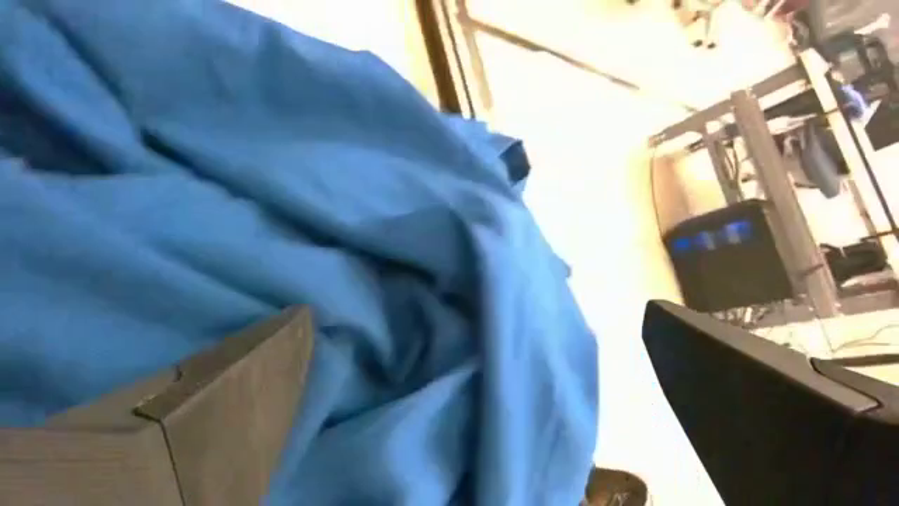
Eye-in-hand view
- The cloth @ column 242, row 180, left or right of the fingertips, and how much? Give it in cm.
- left by 7.7 cm
- Relative to the claw's center line in the wrist camera, how far up or down is the cloth @ column 242, row 180? Give it in cm.
- up by 2.5 cm
- Depth to the cloth @ column 242, row 180, please. Give it in cm.
- 14.9 cm
